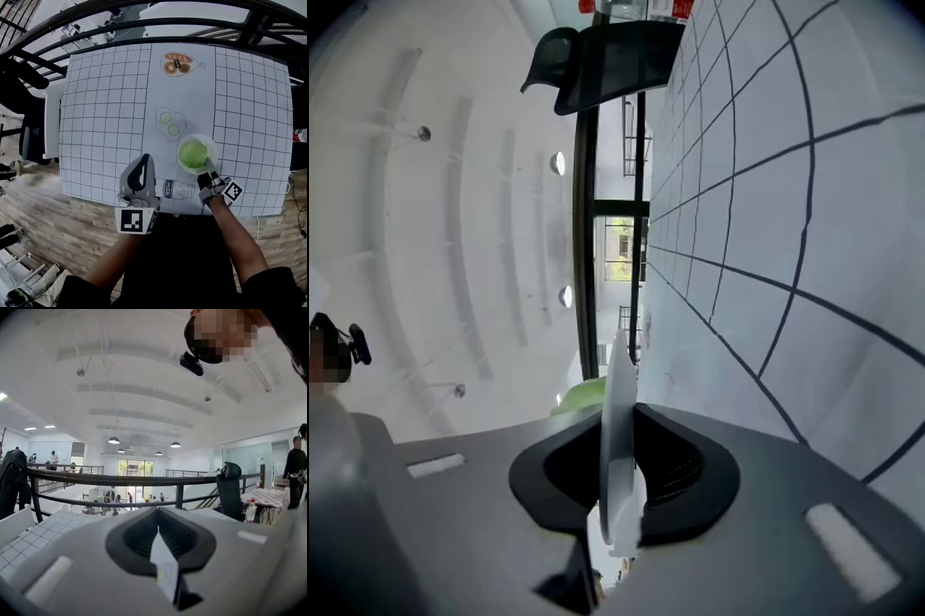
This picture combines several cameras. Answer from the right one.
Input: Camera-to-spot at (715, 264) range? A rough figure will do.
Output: 14 centimetres
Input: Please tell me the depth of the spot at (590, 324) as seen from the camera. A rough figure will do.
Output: 76 centimetres
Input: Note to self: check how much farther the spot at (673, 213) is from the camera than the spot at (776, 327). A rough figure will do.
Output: 19 centimetres
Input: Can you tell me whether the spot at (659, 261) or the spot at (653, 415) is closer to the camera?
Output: the spot at (653, 415)
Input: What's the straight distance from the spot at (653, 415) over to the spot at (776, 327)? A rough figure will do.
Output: 8 centimetres
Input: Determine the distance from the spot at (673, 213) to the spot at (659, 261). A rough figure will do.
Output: 12 centimetres
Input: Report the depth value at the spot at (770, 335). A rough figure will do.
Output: 7 centimetres
